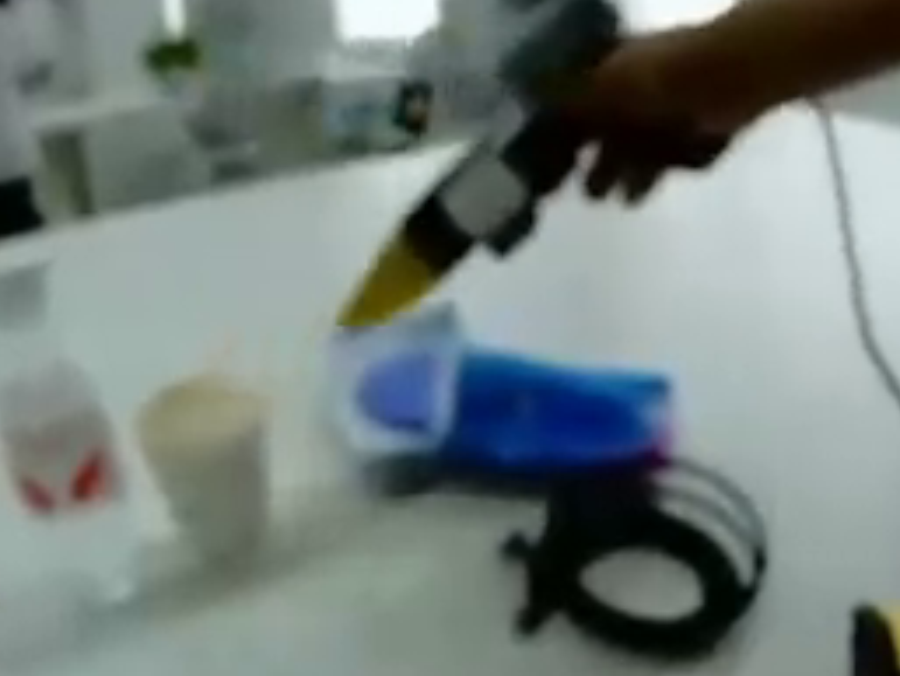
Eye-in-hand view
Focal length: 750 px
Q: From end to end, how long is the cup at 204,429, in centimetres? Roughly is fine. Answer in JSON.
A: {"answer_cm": 10}
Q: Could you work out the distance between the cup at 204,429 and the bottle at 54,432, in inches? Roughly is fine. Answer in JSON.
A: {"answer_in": 3}
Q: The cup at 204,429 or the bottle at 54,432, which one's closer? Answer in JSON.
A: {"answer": "bottle"}
